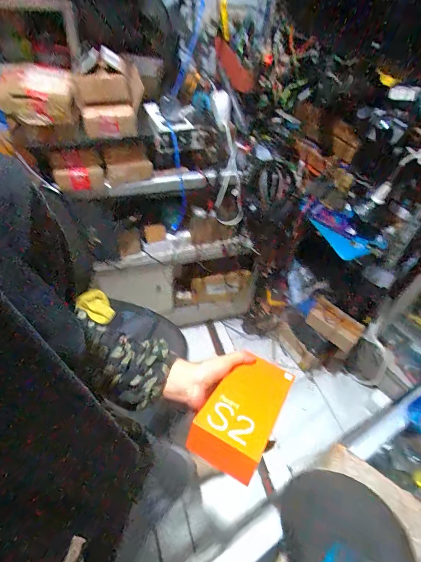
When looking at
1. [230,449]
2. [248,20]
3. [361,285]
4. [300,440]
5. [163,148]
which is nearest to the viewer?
[230,449]

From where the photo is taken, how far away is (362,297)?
1.366m

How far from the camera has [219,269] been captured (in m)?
1.470

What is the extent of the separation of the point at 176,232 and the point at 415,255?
33.97 inches

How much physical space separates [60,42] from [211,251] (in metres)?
0.826

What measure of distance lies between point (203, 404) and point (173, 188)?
2.647 feet

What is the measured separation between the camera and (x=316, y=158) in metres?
1.321

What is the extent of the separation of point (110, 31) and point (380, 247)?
3.578ft

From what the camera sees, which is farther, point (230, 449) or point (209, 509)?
point (209, 509)

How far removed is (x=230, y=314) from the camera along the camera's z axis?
1.707 m

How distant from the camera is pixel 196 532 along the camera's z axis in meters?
1.131

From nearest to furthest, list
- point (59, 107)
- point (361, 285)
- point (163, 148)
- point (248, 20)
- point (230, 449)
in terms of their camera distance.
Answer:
point (230, 449) < point (59, 107) < point (163, 148) < point (248, 20) < point (361, 285)

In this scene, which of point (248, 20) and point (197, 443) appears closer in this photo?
point (197, 443)

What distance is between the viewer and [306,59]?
1.095 metres

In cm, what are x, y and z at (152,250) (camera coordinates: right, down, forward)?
(-22.4, -11.8, 128.3)

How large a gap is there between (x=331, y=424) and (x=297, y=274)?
27.11 inches

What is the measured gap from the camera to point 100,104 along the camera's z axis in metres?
0.845

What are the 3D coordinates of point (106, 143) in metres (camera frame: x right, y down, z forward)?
(-0.286, -0.375, 0.908)

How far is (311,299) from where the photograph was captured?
1.511m

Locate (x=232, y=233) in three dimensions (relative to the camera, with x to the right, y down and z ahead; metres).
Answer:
(0.087, -0.189, 1.317)

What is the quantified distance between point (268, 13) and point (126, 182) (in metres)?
0.805

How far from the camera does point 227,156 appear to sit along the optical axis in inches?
42.04
